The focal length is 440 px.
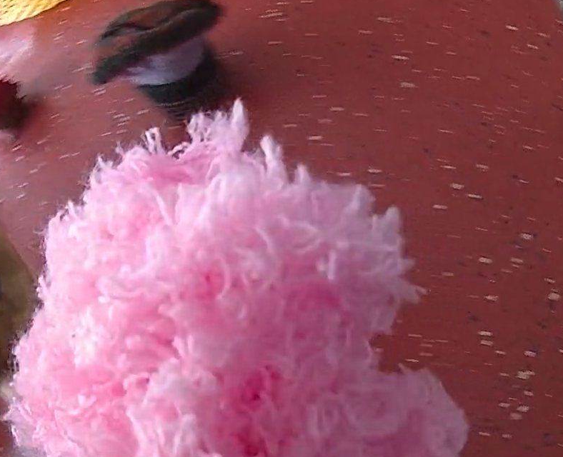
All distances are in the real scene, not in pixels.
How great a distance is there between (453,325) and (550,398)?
0.242 feet

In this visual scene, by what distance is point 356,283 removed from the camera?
0.074 metres

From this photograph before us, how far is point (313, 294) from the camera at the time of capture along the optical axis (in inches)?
2.83

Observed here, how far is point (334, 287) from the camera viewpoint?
7.3cm

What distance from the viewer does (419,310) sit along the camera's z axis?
22.5 cm

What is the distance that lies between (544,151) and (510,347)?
12.1 cm

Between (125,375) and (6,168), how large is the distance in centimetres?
31.3

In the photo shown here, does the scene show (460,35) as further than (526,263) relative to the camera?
Yes

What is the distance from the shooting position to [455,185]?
0.237 m

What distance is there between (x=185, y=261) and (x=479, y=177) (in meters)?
0.213

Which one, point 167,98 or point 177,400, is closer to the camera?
point 177,400

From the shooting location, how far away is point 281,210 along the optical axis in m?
0.076

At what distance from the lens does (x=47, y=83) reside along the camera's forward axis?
315 mm

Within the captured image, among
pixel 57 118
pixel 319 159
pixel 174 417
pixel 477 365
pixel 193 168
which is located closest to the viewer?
pixel 174 417

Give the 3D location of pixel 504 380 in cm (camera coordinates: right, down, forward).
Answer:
(12.3, 7.6, 20.8)

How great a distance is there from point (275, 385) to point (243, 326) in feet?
0.035

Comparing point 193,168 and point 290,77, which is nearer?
point 193,168

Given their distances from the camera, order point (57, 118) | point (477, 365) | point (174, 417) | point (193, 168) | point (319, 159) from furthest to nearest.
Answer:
point (57, 118) > point (319, 159) > point (477, 365) > point (193, 168) > point (174, 417)

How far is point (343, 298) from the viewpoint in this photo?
0.239ft

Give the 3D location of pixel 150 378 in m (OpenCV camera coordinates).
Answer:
(-0.022, 0.024, 0.067)

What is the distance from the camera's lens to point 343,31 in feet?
0.897

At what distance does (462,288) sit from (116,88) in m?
0.265

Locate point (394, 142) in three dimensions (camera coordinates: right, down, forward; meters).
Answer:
(0.065, -0.052, 0.249)
